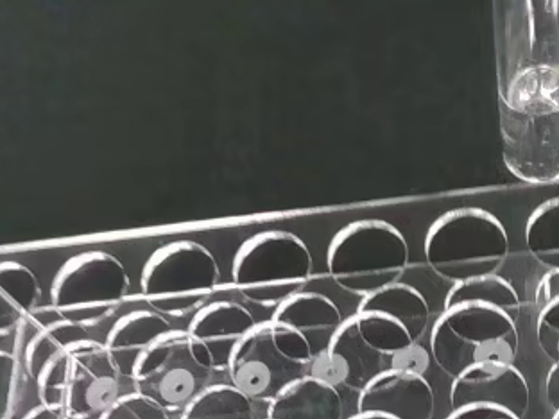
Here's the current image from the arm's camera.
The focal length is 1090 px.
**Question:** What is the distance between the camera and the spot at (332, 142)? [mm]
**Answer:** 367 mm

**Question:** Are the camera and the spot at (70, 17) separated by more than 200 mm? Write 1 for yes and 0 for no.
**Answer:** 1

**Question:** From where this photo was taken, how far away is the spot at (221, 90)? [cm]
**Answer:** 39.1 cm

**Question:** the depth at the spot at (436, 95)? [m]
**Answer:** 0.366 m

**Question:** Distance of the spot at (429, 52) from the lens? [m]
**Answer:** 0.376 m

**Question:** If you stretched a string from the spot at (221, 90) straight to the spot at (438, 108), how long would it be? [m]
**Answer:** 0.079 m

